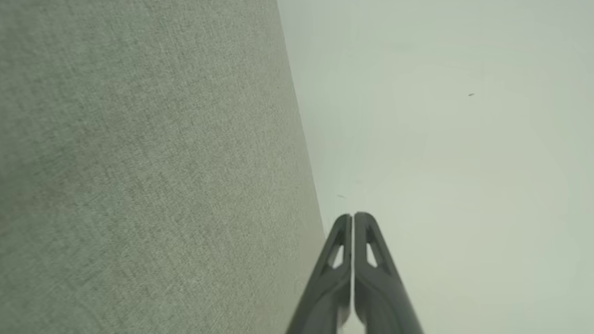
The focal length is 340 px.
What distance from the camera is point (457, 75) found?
44.7 cm

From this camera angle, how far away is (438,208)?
0.512 meters

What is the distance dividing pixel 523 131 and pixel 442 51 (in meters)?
0.159

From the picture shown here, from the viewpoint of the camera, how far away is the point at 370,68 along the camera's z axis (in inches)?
18.65

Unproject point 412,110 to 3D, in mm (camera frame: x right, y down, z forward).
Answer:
(163, -80, 471)

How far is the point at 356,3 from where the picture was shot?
461mm

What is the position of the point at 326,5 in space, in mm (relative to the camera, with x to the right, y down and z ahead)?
(41, -211, 471)

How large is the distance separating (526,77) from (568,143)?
11.4cm

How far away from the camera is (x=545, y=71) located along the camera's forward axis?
419 mm

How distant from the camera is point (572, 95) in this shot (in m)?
0.416

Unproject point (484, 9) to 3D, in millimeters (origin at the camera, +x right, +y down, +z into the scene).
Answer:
(238, -202, 424)

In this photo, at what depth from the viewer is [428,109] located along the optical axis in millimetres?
465

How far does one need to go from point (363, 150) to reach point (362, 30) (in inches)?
6.32

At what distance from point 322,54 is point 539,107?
30.6cm

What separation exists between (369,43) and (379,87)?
5.8 centimetres

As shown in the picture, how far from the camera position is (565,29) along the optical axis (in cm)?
40.4

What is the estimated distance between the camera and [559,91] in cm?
41.9

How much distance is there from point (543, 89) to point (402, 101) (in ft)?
0.620
